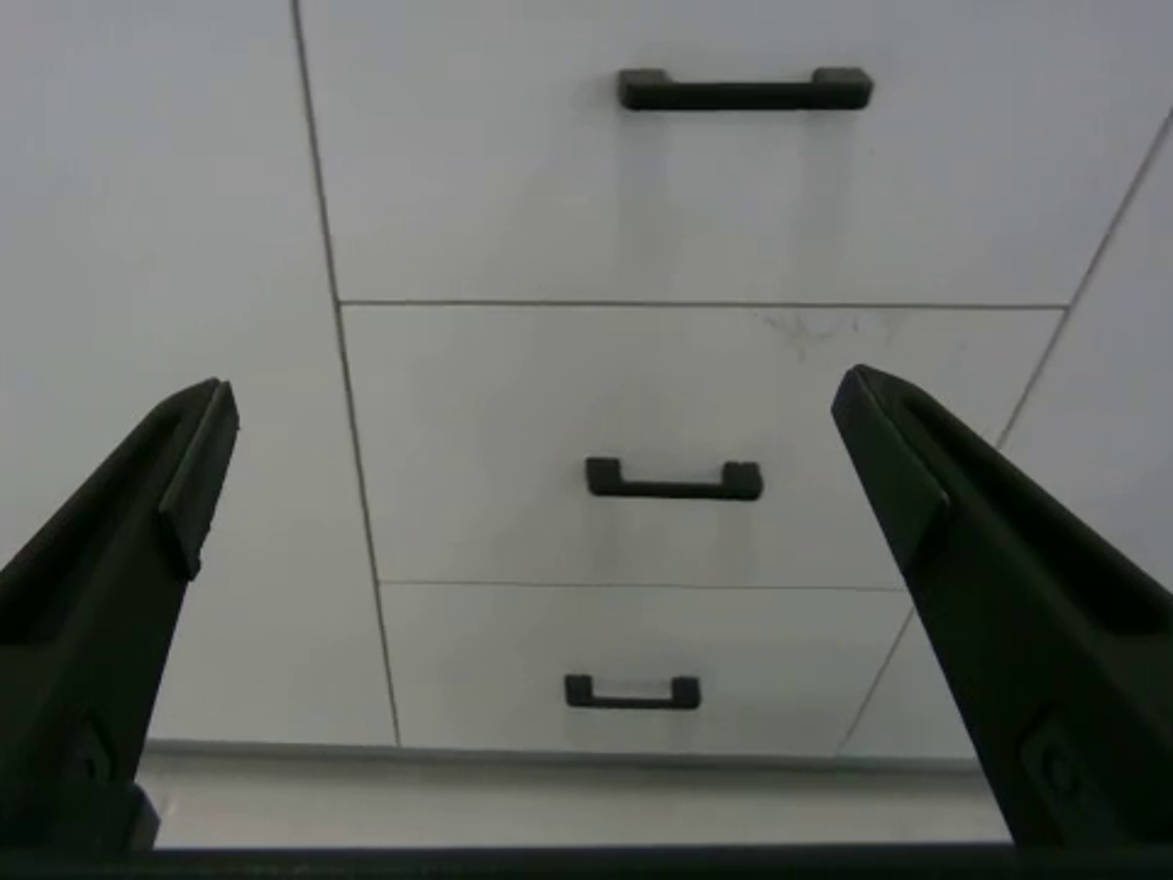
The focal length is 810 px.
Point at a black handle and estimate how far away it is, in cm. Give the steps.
Position in the image: (839, 86)
Opposite edges: (619, 90), (871, 90)
Size in pixels = 871 − 619 = 252 px
Physical size ≈ 10.1 cm
Distance = focal length × physical size ÷ size in pixels = 810 × 10.1 ÷ 252 = 32.5 cm
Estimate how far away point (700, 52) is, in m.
0.34
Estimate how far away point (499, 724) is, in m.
0.66
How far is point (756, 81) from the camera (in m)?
0.35
